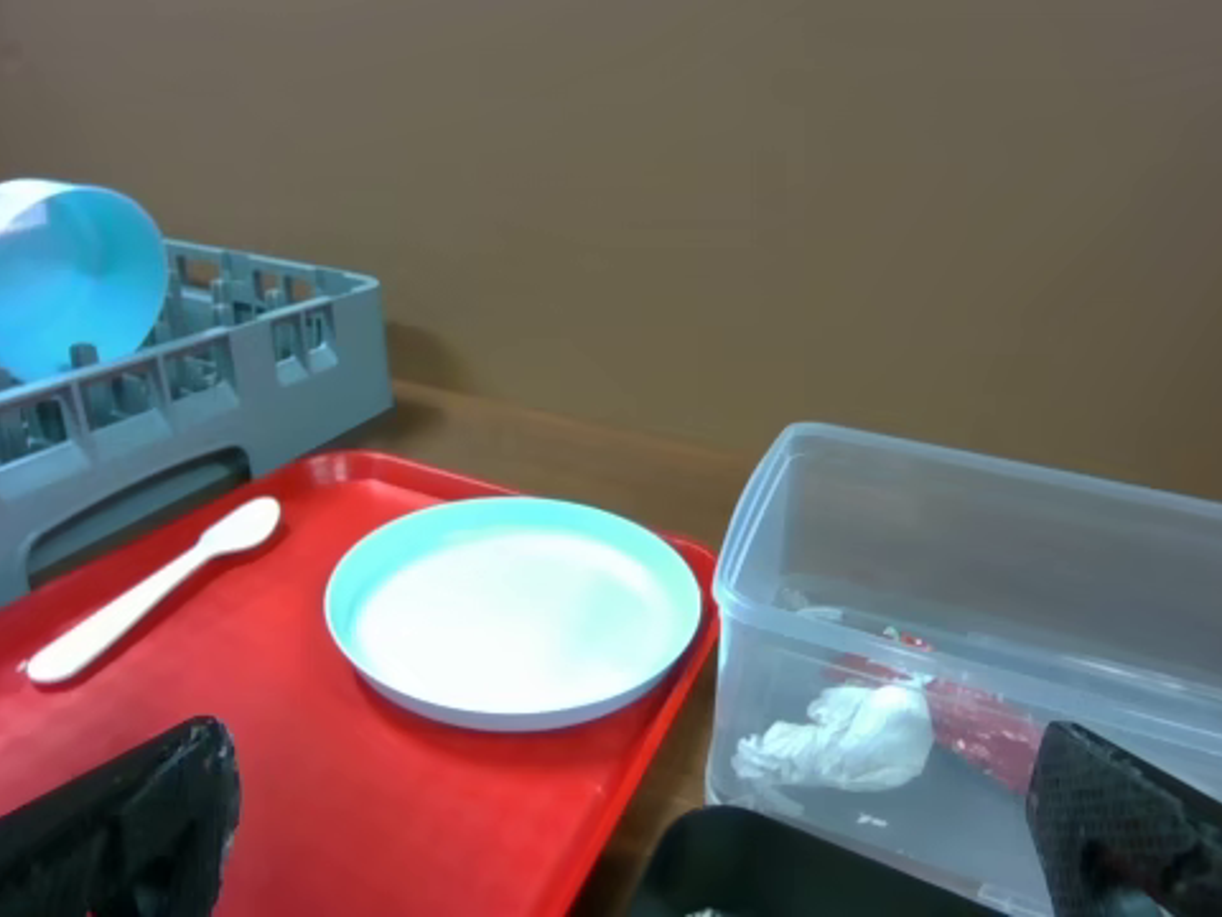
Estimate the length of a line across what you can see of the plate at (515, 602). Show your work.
Actual size ≈ 17.8 cm
Opposite edges: (327, 613), (698, 613)
Apparent size = 698 - 327 = 371 px
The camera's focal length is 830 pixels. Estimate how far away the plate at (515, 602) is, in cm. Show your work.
Depth = focal length × actual size / apparent size = 830 × 17.8 / 371 = 39.8 cm
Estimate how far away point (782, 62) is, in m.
0.52
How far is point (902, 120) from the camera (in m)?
0.51
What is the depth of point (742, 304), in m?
0.59
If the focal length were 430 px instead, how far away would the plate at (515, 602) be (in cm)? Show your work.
Depth = focal length × actual size / apparent size = 430 × 17.8 / 371 = 20.6 cm
